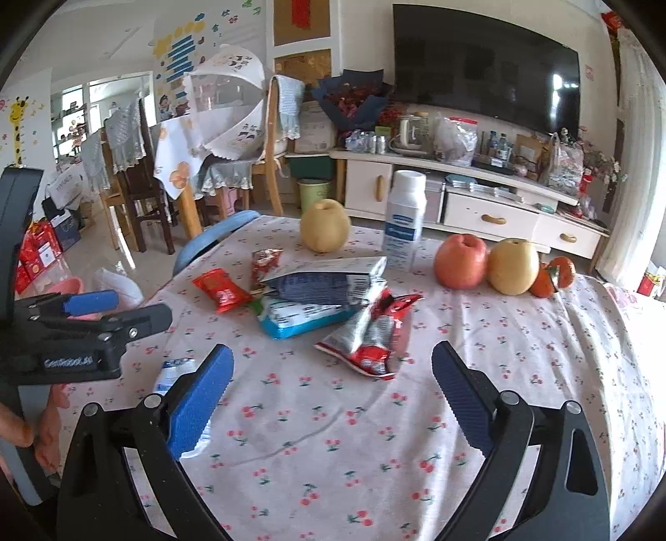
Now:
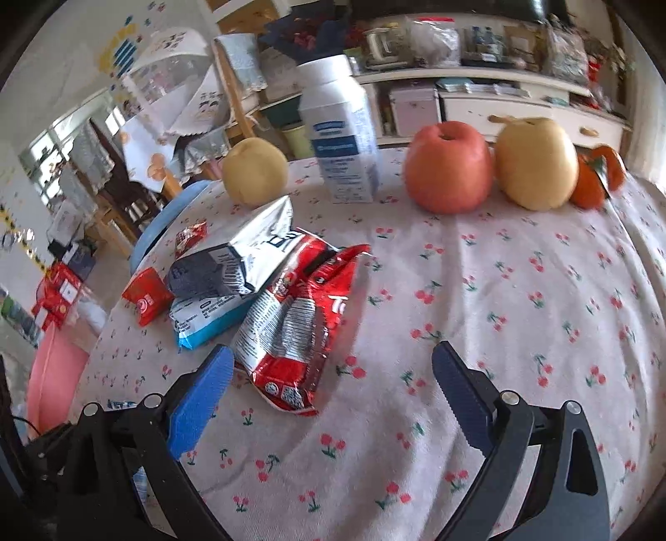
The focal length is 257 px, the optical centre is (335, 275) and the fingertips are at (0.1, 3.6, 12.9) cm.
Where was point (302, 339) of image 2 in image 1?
[385, 337]
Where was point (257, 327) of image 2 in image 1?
[358, 327]
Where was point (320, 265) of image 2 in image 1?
[394, 300]
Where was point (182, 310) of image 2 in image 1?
[285, 308]
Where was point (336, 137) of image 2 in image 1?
[403, 226]
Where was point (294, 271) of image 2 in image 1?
[377, 301]
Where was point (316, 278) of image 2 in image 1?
[394, 307]
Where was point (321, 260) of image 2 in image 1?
[391, 299]
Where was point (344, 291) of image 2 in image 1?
[401, 318]
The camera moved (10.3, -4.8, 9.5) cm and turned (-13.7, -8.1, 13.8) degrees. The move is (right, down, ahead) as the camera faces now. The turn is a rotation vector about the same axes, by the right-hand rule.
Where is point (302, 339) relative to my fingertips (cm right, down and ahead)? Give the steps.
In image 1: (385, 337)
Lens distortion: small
Without the rotation = (385, 337) rotated by (13.7, 8.1, -13.8) degrees = (429, 258)
Shift in x = 429 - 302 = 127 px
Pixels from centre = 429 - 335 = 94 px
Depth = (focal length × move right - pixels from centre × move ahead) / shift = (257 × 10.3 - 94 × 9.5) / 127 = (2647.1 - 893) / 127 = 1754.1 / 127 = 13.8 cm
Right of the camera = (x - centre x) × depth / focal length = (302 - 335) × 13.8 / 257 = -1.8 cm
Down from the camera = (y - centre y) × depth / focal length = (339 - 275) × 13.8 / 257 = 3.4 cm
Offset = (right, down, depth) - fingertips = (-1.8, 3.4, 13.8) - (0.1, 3.6, 12.9) = (-1.9, -0.2, 0.9) cm
Would closing now pinch that exact spot? maybe
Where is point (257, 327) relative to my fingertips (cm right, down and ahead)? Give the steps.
In image 1: (358, 327)
Lens distortion: small
Without the rotation = (358, 327) rotated by (13.7, 8.1, -13.8) degrees = (399, 254)
Shift in x = 399 - 257 = 142 px
Pixels from centre = 399 - 335 = 64 px
Depth = (focal length × move right - pixels from centre × move ahead) / shift = (257 × 10.3 - 64 × 9.5) / 142 = (2647.1 - 608) / 142 = 2039.1 / 142 = 14.4 cm
Right of the camera ≈ -4.6 cm
Down from the camera ≈ 3.0 cm
Offset = (right, down, depth) - fingertips = (-4.6, 3.0, 14.4) - (0.1, 3.6, 12.9) = (-4.7, -0.6, 1.5) cm
Would closing now pinch that exact spot? no
